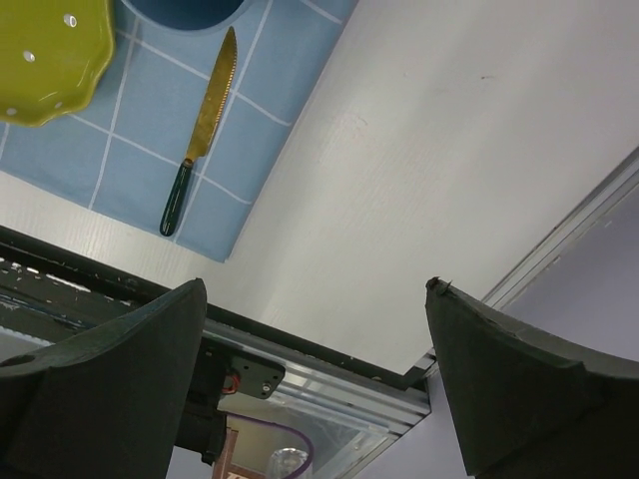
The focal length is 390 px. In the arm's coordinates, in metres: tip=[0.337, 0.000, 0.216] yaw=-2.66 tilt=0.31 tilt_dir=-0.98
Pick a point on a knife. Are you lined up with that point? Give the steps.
Knife: at (212, 109)
Where the gripper would land: (324, 124)
Offset right in the image ≈ -0.091 m
Offset up in the image ≈ 0.011 m
Image right, in the arm's axes = (cos(yaw), sin(yaw)) = (cos(-2.66), sin(-2.66)) = (-0.886, -0.463)
Image up, in the arm's axes = (-sin(yaw), cos(yaw)) = (0.463, -0.886)
Move = offset right · image right + offset up · image up = -0.091 · (-0.886, -0.463) + 0.011 · (0.463, -0.886) = (0.086, 0.032) m
New position = tip + move = (0.337, 0.000) + (0.086, 0.032) = (0.423, 0.032) m
Length of the move = √(0.086² + 0.032²) = 0.092 m
Lined up (within 0.02 m)? 0.092 ≥ 0.02, so no
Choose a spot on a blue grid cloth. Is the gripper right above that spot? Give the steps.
Blue grid cloth: at (110, 159)
Where the gripper would land: (324, 124)
Offset right in the image ≈ -0.189 m
Offset up in the image ≈ -0.033 m
Image right, in the arm's axes = (cos(yaw), sin(yaw)) = (cos(-2.66), sin(-2.66)) = (-0.886, -0.463)
Image up, in the arm's axes = (-sin(yaw), cos(yaw)) = (0.463, -0.886)
Move = offset right · image right + offset up · image up = -0.189 · (-0.886, -0.463) + (-0.033) · (0.463, -0.886) = (0.152, 0.117) m
New position = tip + move = (0.337, 0.000) + (0.152, 0.117) = (0.489, 0.117) m
Length of the move = √(0.152² + 0.117²) = 0.192 m
Lined up (within 0.02 m)? 0.192 ≥ 0.02, so no
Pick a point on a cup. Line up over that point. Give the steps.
Cup: at (183, 15)
Where the gripper would land: (324, 124)
Offset right in the image ≈ -0.073 m
Offset up in the image ≈ 0.083 m
Image right, in the arm's axes = (cos(yaw), sin(yaw)) = (cos(-2.66), sin(-2.66)) = (-0.886, -0.463)
Image up, in the arm's axes = (-sin(yaw), cos(yaw)) = (0.463, -0.886)
Move = offset right · image right + offset up · image up = -0.073 · (-0.886, -0.463) + 0.083 · (0.463, -0.886) = (0.103, -0.040) m
New position = tip + move = (0.337, 0.000) + (0.103, -0.040) = (0.440, -0.040) m
Length of the move = √(0.103² + (-0.040)²) = 0.110 m
Lined up to begin with (within 0.02 m)? 0.110 ≥ 0.02, so no
